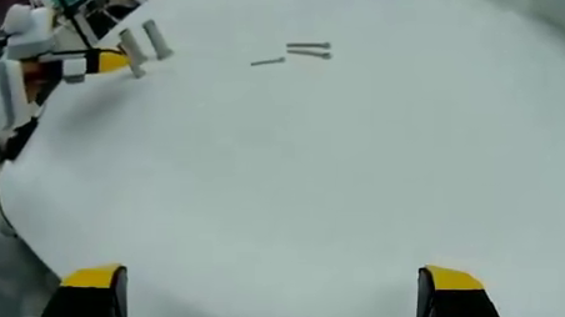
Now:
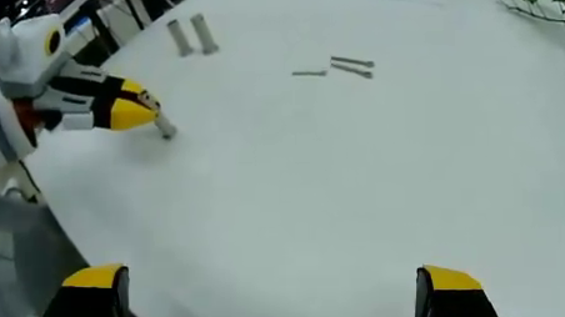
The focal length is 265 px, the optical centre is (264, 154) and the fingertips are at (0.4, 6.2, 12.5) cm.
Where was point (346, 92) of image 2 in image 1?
[307, 77]
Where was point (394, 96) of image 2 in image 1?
[355, 76]
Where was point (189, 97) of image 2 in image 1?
[150, 103]
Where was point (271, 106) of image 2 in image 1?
[235, 98]
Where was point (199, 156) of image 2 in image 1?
[169, 157]
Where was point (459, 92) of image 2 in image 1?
[418, 63]
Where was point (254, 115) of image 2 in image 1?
[219, 109]
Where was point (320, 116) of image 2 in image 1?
[285, 101]
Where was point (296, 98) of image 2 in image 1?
[258, 89]
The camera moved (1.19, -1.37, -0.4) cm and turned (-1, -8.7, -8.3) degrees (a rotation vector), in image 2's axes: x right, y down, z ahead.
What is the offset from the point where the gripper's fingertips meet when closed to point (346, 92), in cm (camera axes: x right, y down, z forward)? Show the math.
In image 1: (307, 77)
Lens distortion: too large to triangulate
Estimated depth ≈ 25.1 cm
Right of the camera ≈ 8.2 cm
Down from the camera ≈ -6.1 cm
Offset = (right, down, depth) - fingertips = (8.2, -6.1, 25.1) - (0.4, 6.2, 12.5) = (7.8, -12.3, 12.6) cm
Would the fingertips close on that exact spot? no
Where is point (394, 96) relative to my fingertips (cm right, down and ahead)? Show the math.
In image 1: (355, 76)
Lens distortion: too large to triangulate
Estimated depth ≈ 23.1 cm
Right of the camera ≈ 12.6 cm
Down from the camera ≈ -5.6 cm
Offset = (right, down, depth) - fingertips = (12.6, -5.6, 23.1) - (0.4, 6.2, 12.5) = (12.2, -11.8, 10.6) cm
Would the fingertips close on that exact spot? no
